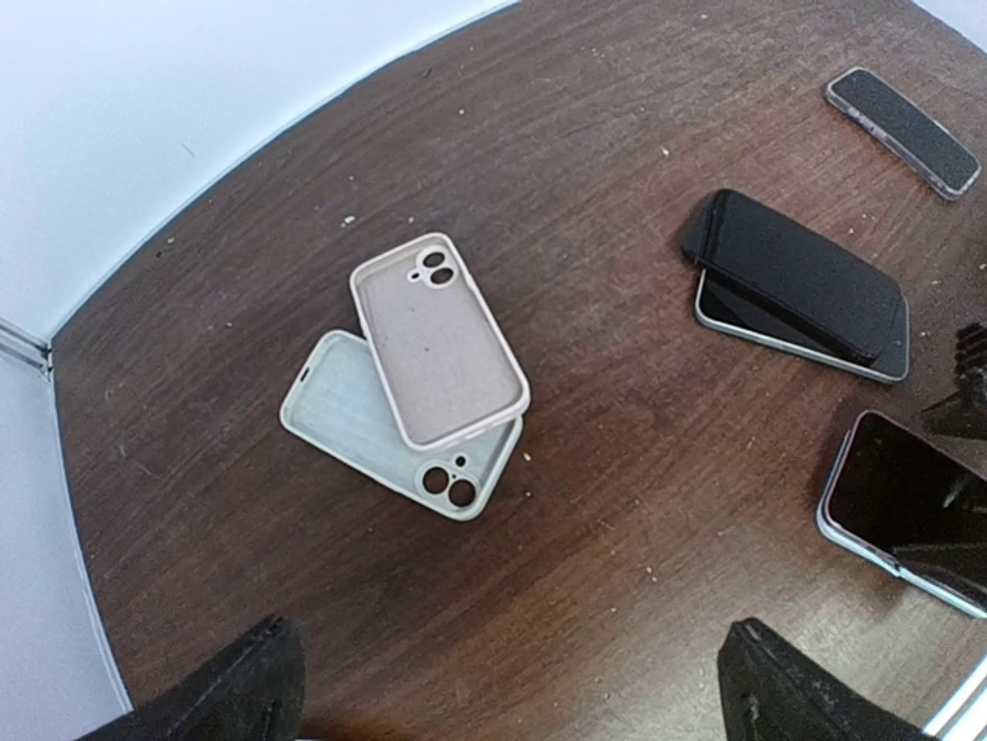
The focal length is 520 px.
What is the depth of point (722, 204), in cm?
31.5
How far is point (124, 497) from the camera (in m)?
0.337
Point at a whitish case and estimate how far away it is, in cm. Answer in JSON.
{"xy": [333, 408], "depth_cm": 32.2}
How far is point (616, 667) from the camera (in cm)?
24.6
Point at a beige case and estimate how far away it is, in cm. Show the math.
Pixel: (454, 378)
Edges: (377, 368), (491, 316)
Size in pixels = √((491 - 377)² + (368 - 316)²) = 125 px
Real size ≈ 7.6 cm
Distance from the camera = focal length × real size / size in pixels = 520 × 7.6 / 125 = 31.6 cm
